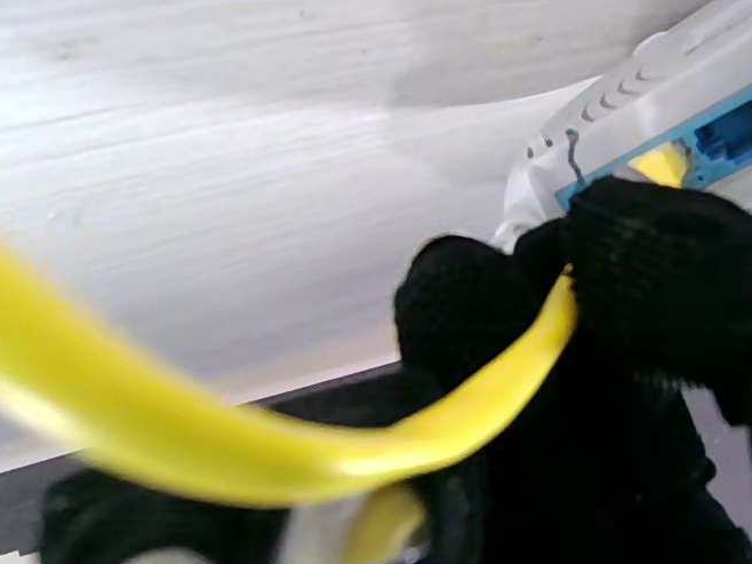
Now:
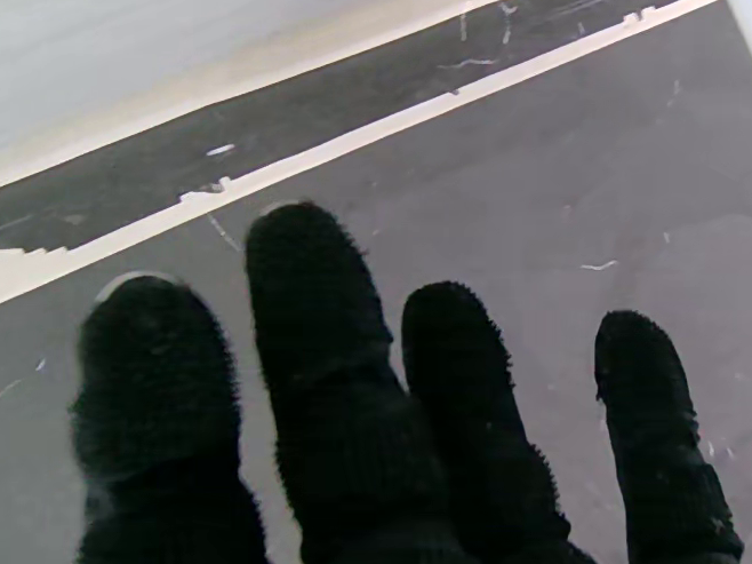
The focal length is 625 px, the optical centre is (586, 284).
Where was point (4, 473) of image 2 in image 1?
out of view
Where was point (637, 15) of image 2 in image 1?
hidden
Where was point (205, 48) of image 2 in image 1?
[212, 368]
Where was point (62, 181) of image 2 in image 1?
[43, 478]
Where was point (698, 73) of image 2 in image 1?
out of view
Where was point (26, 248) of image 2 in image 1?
out of view
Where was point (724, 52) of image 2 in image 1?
out of view
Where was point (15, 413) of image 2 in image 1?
out of view
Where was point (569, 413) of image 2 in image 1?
out of view
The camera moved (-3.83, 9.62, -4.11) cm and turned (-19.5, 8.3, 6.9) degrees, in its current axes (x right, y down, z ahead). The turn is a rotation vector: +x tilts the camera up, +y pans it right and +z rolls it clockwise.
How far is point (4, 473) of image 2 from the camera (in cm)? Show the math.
Match in image 1: out of view, so can't triangulate
Depth by eye ≈ 36.1 cm
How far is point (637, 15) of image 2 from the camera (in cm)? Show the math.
Match in image 1: hidden, so can't triangulate
Depth by eye ≈ 51.1 cm
